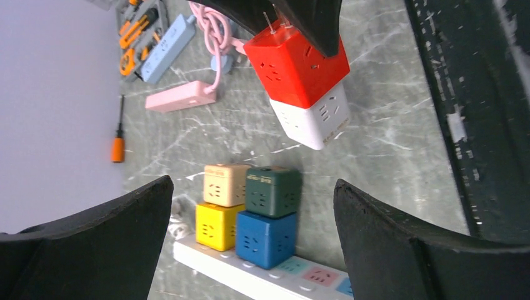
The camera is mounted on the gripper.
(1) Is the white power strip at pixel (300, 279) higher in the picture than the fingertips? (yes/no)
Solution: no
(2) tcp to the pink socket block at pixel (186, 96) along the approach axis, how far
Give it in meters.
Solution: 0.280 meters
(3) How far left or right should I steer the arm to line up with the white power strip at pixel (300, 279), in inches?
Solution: right 1.9 inches
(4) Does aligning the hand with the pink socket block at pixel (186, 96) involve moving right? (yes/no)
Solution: no
